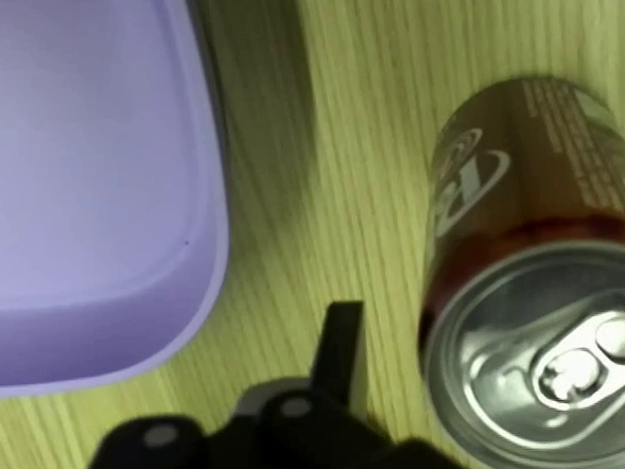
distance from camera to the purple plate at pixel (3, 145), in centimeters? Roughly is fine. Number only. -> 25
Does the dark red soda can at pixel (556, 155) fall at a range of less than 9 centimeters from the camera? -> no
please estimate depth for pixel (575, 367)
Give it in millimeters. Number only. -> 136
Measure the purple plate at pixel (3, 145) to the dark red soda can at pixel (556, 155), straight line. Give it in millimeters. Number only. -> 172
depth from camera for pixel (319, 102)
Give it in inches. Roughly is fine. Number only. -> 9
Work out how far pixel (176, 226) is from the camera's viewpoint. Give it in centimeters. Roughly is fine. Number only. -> 25
